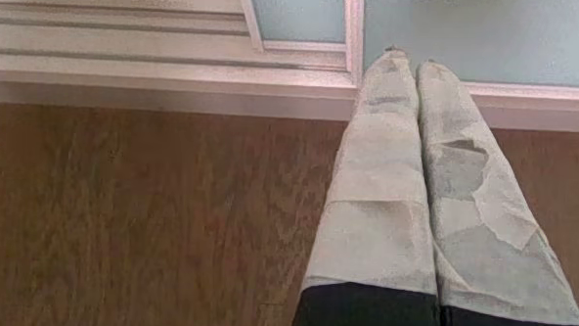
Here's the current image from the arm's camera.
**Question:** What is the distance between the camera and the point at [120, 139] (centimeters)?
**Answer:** Roughly 77.7 cm from the viewpoint.

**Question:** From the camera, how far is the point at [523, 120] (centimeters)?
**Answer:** The camera is 74.8 cm from the point at [523, 120].

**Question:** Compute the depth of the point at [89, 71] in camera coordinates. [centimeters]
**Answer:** Its depth is about 73.8 cm.

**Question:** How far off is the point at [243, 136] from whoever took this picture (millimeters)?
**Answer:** I'd say 767 mm.

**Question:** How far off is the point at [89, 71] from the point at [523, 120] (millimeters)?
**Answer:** roughly 523 mm

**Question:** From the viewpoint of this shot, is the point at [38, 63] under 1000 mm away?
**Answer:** Yes.

